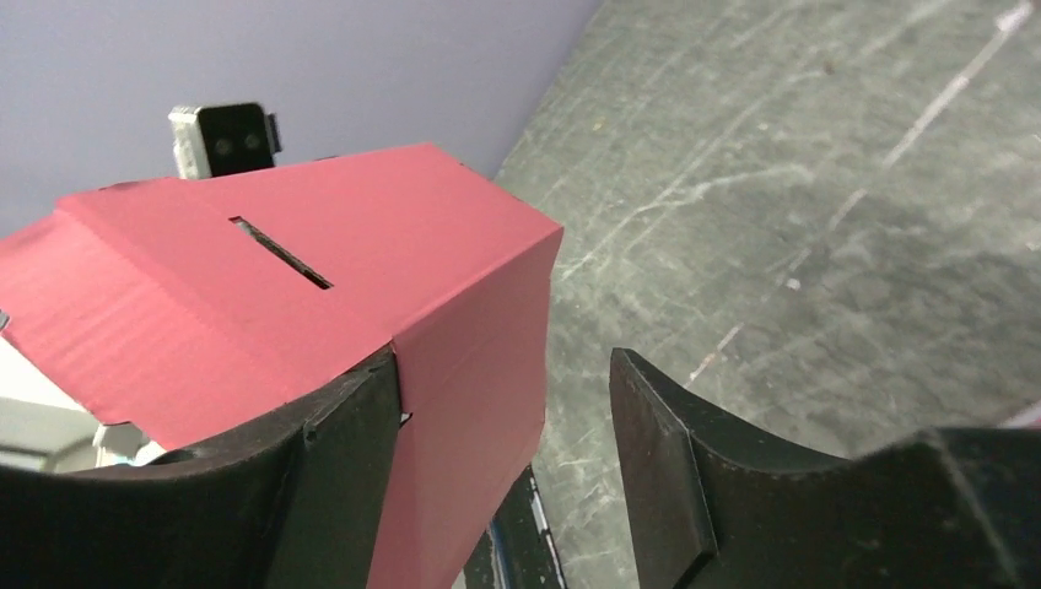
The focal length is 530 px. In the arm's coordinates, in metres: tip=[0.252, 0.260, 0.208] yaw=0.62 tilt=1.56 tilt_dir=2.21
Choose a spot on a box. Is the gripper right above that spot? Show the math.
Box: pixel (307, 264)
Going straight down, the gripper lands at: (866, 494)
Offset right in the image ~ -0.020 m
Offset up in the image ~ 0.020 m
Image right, in the arm's axes = (cos(yaw), sin(yaw)) = (cos(0.62), sin(0.62)) = (0.814, 0.581)
Image up, in the arm's axes = (-sin(yaw), cos(yaw)) = (-0.581, 0.814)
Move = offset right * image right + offset up * image up = -0.020 * (0.814, 0.581) + 0.020 * (-0.581, 0.814) = (-0.028, 0.005) m
Goal = tip + move = (0.252, 0.260) + (-0.028, 0.005) = (0.224, 0.265) m
Distance to move = sqrt((-0.028)**2 + 0.005**2) = 0.028 m
Lined up (within 0.02 m)? 0.028 >= 0.02, so no
